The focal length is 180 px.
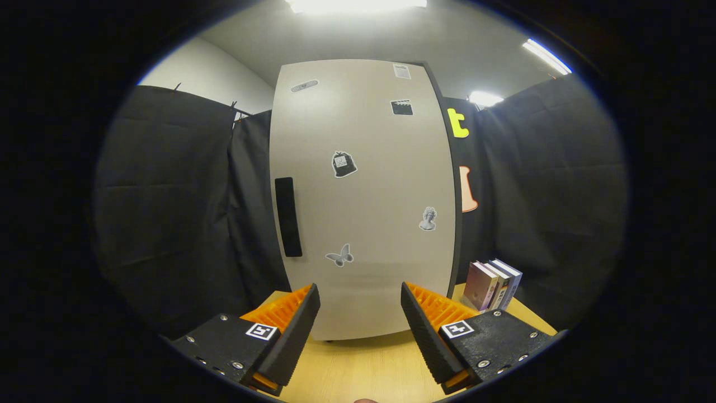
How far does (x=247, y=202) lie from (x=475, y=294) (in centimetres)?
120.8

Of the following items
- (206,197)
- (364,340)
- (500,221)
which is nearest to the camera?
(364,340)

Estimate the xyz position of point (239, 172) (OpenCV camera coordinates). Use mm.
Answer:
(-754, -256, 913)

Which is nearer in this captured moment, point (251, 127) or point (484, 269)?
point (484, 269)

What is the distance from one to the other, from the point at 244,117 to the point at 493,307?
187.4cm

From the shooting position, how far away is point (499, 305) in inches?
15.71

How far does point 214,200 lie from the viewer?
813 mm

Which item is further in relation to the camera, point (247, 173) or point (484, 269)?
point (247, 173)

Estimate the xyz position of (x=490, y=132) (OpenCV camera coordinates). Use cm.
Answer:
(85.5, -58.6, 90.5)

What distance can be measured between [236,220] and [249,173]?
32.6cm

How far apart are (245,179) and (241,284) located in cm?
73.4

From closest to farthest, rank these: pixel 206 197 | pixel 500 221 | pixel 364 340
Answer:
1. pixel 364 340
2. pixel 206 197
3. pixel 500 221

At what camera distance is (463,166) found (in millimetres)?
979

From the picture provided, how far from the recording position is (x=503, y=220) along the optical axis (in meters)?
0.89

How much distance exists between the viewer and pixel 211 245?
2.419ft

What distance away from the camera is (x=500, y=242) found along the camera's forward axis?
2.956 feet

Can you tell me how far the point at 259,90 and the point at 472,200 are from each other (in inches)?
91.77

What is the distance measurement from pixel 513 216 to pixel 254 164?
1587 millimetres

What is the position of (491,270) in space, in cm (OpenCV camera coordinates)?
(43.0, 23.5, 47.0)

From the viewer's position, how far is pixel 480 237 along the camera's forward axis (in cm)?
96.7

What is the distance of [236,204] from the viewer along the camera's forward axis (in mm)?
905

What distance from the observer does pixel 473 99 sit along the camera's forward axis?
984 millimetres
